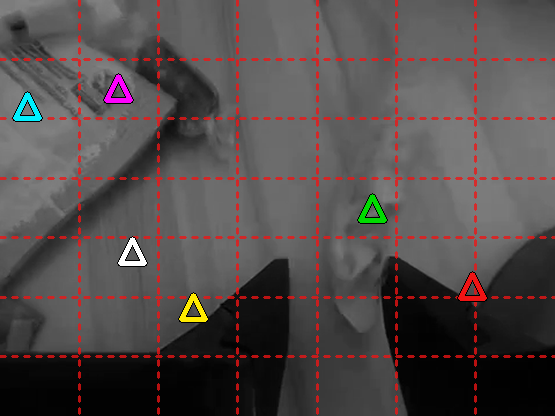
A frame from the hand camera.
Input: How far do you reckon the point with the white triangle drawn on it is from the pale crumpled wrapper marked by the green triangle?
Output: Roughly 7.3cm
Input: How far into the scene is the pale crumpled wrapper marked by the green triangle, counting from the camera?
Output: Roughly 11.7cm
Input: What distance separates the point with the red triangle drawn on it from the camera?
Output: Roughly 11.7cm
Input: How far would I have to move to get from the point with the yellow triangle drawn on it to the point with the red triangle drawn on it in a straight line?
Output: Roughly 8.6cm
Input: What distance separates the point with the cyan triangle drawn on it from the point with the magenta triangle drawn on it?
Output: Roughly 2.4cm
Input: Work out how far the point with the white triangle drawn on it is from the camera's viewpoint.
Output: Roughly 10.7cm
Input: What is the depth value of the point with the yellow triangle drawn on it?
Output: Roughly 10.5cm
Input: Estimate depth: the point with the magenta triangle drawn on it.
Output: Roughly 10.9cm
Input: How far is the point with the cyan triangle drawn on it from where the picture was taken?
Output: Roughly 10.4cm
